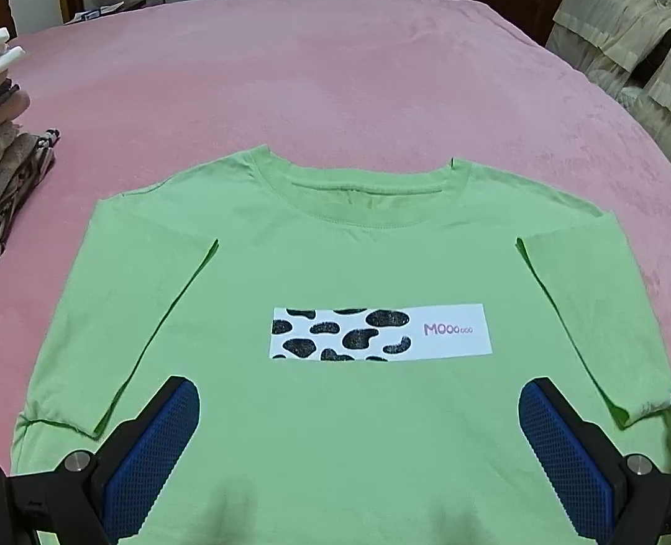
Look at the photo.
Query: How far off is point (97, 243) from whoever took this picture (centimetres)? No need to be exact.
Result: 23 cm from the camera.
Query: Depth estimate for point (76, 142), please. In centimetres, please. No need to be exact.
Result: Roughly 34 cm.
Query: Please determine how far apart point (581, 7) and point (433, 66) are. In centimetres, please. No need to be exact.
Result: Roughly 129 cm.
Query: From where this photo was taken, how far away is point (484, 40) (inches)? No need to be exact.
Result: Somewhere near 25 in.
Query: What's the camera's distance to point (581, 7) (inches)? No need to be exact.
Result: Roughly 41 in.
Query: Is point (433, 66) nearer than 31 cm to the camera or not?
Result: No
